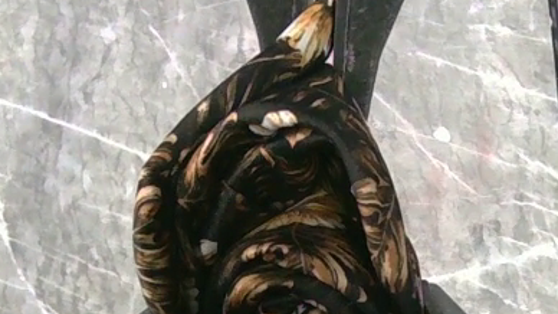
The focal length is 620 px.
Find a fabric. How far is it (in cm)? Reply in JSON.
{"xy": [275, 257], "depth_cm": 10.6}
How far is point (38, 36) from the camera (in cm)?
42.1
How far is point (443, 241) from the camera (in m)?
0.365
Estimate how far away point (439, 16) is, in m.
0.406
